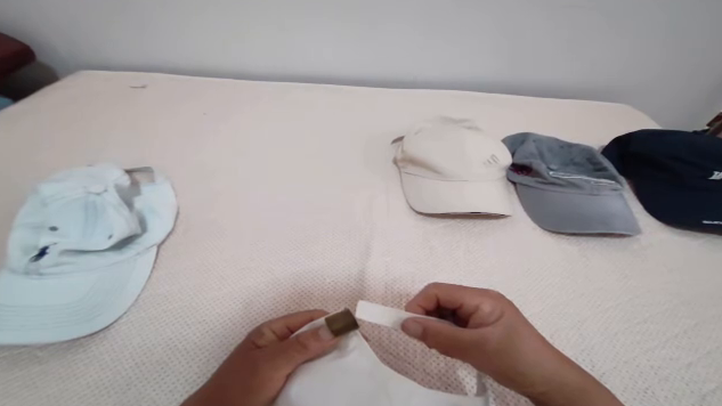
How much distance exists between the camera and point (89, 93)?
27.81 inches

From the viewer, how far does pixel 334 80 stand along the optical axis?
796 mm

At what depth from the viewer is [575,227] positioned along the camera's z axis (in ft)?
1.536

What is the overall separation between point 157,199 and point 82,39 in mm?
621

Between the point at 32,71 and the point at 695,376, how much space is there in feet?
3.913

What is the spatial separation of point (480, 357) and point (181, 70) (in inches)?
35.21

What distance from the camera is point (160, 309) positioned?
373 millimetres

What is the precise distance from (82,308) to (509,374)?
0.375 metres

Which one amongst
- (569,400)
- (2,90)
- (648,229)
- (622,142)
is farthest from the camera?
(2,90)

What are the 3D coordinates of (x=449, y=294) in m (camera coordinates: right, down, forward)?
(0.064, 0.088, 0.262)

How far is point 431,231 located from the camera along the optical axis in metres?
0.475

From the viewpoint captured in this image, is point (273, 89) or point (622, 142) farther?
point (273, 89)

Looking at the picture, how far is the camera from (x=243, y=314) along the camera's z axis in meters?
0.373

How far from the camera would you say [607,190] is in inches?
19.60

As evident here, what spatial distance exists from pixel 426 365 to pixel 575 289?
0.212m

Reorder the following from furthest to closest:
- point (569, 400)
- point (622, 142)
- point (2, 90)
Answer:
1. point (2, 90)
2. point (622, 142)
3. point (569, 400)

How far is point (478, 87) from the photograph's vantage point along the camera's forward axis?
802 millimetres

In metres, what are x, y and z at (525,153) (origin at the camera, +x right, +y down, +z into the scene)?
(0.272, -0.110, 0.594)

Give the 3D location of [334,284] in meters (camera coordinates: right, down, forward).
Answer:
(-0.029, 0.120, 0.405)

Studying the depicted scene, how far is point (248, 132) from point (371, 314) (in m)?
0.495

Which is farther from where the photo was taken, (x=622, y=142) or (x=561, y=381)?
(x=622, y=142)

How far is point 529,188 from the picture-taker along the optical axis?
534mm

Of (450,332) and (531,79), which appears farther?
(531,79)
